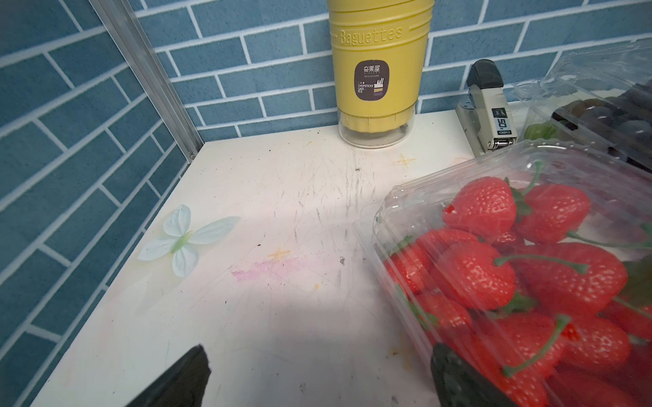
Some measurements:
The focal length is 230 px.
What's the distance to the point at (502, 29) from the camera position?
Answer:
30.9 cm
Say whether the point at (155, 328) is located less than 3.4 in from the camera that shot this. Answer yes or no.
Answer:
No
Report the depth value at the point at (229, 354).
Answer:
17.7 cm
